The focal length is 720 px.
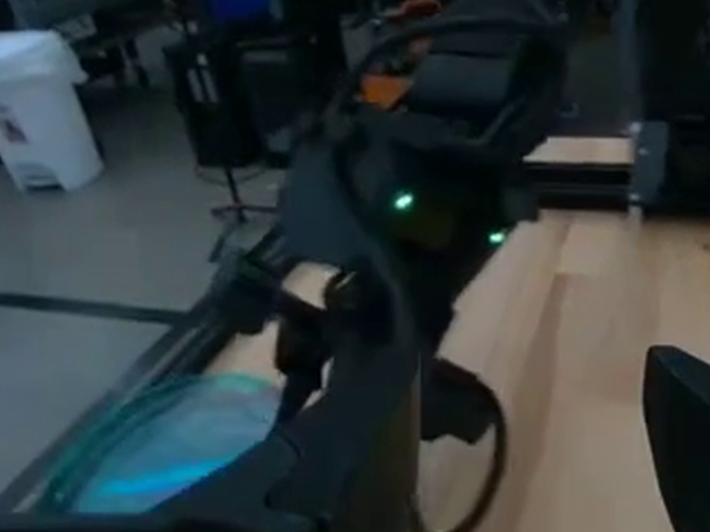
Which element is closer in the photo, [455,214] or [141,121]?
[455,214]

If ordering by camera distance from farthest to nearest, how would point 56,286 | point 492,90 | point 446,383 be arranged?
1. point 56,286
2. point 446,383
3. point 492,90

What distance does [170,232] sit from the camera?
3.30 m

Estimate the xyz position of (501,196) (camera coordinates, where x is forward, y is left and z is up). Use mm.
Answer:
(358, -74, 35)

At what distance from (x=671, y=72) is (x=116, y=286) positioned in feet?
8.77

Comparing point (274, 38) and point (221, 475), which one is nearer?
point (221, 475)

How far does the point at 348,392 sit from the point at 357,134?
22.9cm

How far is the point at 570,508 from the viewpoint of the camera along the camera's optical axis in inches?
16.45

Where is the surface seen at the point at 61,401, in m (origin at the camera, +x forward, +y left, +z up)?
(2.416, 0.892, -0.421)

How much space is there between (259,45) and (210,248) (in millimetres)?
1012

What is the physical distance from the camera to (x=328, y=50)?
356.7 centimetres

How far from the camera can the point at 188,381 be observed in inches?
23.49

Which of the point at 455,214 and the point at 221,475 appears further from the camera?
the point at 455,214

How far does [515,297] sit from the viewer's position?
624 millimetres

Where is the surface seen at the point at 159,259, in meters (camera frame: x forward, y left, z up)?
(3.111, 0.778, 0.027)

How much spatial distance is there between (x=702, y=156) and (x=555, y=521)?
404mm

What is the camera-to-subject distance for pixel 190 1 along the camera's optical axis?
3.78 metres

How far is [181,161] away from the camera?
4.01 metres

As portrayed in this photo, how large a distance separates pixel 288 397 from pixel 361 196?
169mm

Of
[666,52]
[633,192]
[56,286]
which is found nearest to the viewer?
[666,52]

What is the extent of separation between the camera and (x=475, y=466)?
0.47 meters

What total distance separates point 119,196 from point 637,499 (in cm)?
360.6

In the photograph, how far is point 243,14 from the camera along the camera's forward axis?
3768mm
